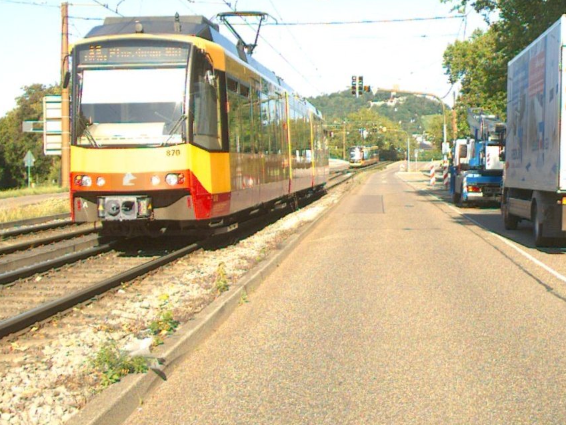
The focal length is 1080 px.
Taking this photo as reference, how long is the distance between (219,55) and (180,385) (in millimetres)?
11449

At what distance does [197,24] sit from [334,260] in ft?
16.1

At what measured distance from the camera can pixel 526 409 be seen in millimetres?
6729

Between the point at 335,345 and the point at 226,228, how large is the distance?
10.7 metres

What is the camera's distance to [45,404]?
652 cm

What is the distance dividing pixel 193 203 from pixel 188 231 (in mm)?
1845

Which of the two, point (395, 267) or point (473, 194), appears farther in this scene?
point (473, 194)

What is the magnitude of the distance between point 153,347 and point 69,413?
110 centimetres

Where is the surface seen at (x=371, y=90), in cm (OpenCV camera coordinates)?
(525, -691, 6360)

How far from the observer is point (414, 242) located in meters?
20.1

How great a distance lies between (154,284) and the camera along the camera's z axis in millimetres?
13506

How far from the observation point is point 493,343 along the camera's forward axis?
9.11m

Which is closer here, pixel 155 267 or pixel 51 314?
pixel 51 314

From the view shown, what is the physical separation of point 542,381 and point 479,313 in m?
3.49

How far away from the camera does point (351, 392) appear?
714cm

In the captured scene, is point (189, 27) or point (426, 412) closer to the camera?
point (426, 412)

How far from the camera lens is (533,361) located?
827 cm

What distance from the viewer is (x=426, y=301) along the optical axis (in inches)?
467

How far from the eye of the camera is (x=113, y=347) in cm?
872

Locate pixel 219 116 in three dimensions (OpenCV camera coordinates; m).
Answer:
(-1.07, -1.56, 18.42)

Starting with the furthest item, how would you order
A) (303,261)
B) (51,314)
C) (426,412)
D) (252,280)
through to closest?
(303,261) → (252,280) → (51,314) → (426,412)

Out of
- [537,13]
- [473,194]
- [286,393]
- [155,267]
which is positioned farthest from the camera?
[537,13]

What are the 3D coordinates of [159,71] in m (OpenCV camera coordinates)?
(-1.96, -2.15, 17.49)
